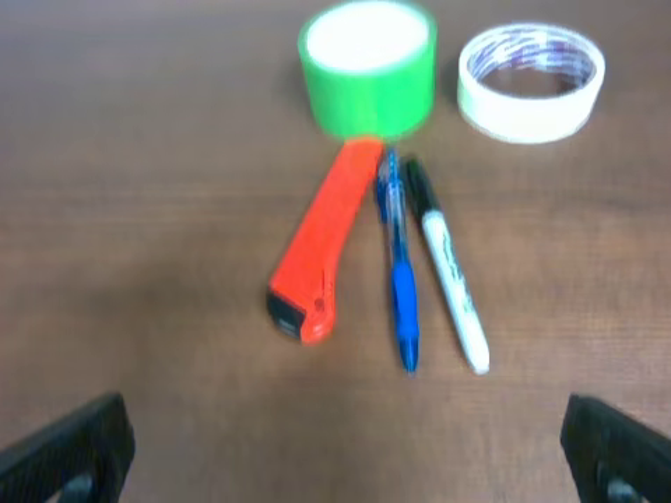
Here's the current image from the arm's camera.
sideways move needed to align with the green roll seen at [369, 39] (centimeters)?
Should be 1.0 cm right.
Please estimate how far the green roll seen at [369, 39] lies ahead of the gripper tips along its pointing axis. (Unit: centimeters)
I'd say 25.5 cm.
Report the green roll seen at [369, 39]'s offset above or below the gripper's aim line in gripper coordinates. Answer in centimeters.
It's 7.4 cm up in the gripper's frame.
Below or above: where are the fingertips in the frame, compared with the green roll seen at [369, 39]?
The fingertips appear below the green roll seen at [369, 39] in the frame.
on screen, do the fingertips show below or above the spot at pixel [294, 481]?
The fingertips appear above the spot at pixel [294, 481] in the shot.
